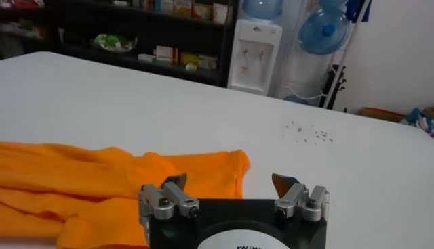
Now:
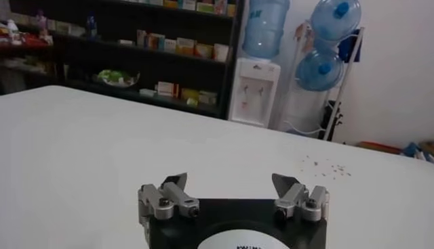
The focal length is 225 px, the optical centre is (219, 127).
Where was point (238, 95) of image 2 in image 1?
[237, 59]
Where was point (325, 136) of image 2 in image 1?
[326, 102]
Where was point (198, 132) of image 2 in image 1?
[185, 98]
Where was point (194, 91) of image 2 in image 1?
[193, 55]
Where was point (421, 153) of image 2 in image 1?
[423, 119]
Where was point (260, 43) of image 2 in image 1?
[261, 2]
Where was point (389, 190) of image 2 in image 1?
[368, 155]
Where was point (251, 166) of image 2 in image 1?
[233, 132]
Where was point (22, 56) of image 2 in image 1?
[16, 20]
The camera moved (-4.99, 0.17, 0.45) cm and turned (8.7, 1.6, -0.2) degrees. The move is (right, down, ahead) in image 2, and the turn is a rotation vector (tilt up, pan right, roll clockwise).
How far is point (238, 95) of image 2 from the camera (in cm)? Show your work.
In image 1: (237, 59)
Lens distortion: small
With the camera's turn undone = (237, 59) rotated by (-8.7, -1.6, 0.2) degrees = (230, 95)
Shift in x = 230 - 238 = -8 px, too small to triangulate
Depth by eye: about 155.6 cm
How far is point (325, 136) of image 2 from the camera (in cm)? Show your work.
In image 1: (326, 102)
Lens distortion: small
With the camera's turn undone = (326, 102) rotated by (-8.7, -1.6, 0.2) degrees = (318, 137)
Shift in x = 318 - 325 = -7 px, too small to triangulate
Depth by eye: about 158.4 cm
